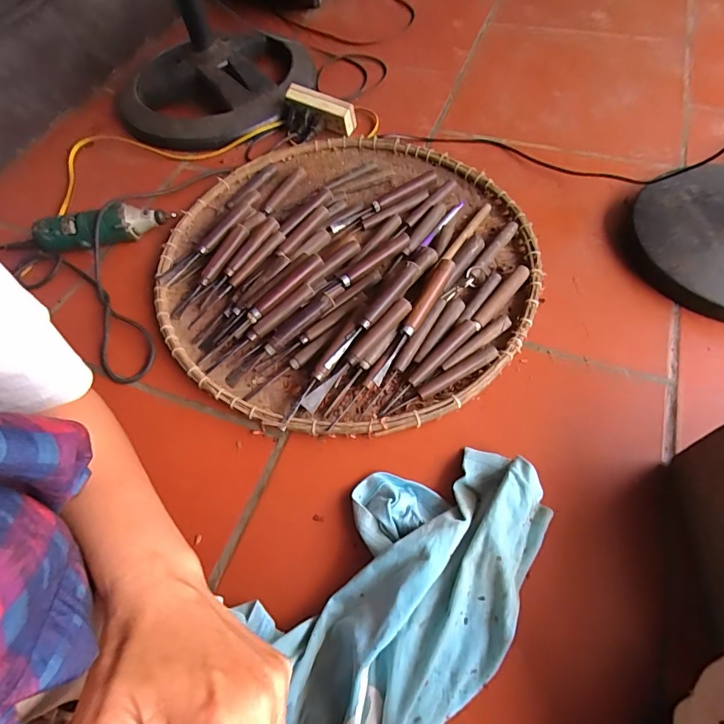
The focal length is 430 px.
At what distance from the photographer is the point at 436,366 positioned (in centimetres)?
52.6

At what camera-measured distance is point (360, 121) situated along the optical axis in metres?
0.831

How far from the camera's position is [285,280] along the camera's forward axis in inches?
22.48

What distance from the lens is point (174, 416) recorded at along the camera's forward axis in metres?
0.541

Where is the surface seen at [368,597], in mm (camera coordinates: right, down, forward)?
(6, 214, 393)

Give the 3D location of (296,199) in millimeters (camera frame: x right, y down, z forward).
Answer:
(-109, -270, 720)

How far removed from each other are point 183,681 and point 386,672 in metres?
0.237

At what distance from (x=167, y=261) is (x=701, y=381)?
0.718 metres

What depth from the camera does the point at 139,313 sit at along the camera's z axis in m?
0.600

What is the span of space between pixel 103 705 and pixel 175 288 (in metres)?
0.558

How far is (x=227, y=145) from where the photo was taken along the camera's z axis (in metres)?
0.791

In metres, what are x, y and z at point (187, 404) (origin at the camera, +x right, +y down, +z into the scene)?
(-0.218, 0.053, 0.542)

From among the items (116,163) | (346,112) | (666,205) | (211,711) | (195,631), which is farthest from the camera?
(116,163)

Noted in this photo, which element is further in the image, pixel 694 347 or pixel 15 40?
pixel 15 40

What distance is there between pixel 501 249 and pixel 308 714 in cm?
57.1

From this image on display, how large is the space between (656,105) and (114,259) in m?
0.990

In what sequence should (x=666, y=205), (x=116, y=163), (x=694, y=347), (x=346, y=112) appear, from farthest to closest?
1. (x=116, y=163)
2. (x=346, y=112)
3. (x=666, y=205)
4. (x=694, y=347)

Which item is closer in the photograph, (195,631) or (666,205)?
(195,631)

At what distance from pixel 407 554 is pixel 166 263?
519mm

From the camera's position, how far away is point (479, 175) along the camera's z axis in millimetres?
681

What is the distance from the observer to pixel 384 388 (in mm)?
525

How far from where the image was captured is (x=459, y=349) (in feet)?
1.742

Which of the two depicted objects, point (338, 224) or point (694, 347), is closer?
point (694, 347)
